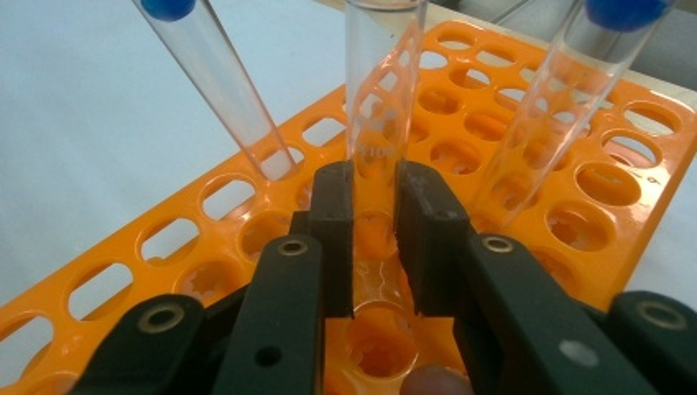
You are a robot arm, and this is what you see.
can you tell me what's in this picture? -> a black gripper is holding a clear tube over an orange rack full of holes, with two blue-capped tubes standing on either side.
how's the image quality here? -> a bit soft and grainy
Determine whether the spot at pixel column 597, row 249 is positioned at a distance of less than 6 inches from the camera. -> Yes
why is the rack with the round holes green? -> it's not green, the rack is orange.
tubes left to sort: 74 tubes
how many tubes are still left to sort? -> there are 74 tubes left to sort.
